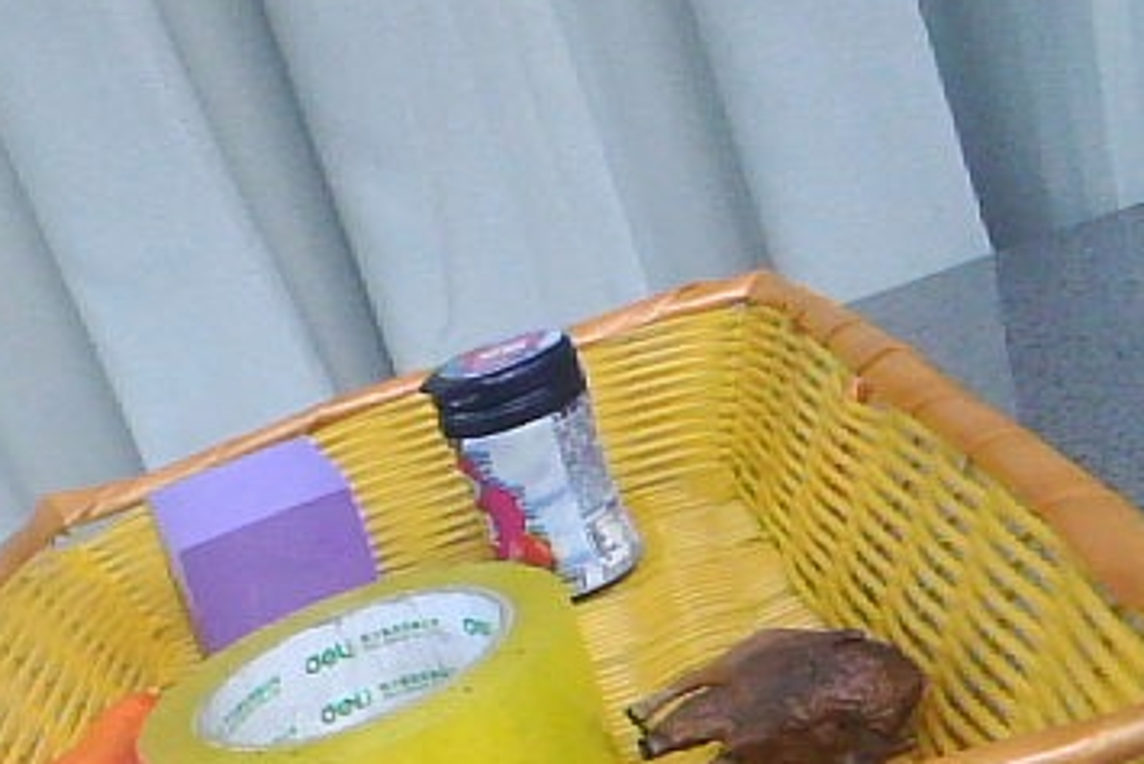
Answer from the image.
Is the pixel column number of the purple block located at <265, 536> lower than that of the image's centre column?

Yes

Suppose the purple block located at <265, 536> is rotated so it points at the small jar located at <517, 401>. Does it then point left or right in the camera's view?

Right

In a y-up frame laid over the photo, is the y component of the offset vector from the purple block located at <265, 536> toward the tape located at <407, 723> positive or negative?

Negative

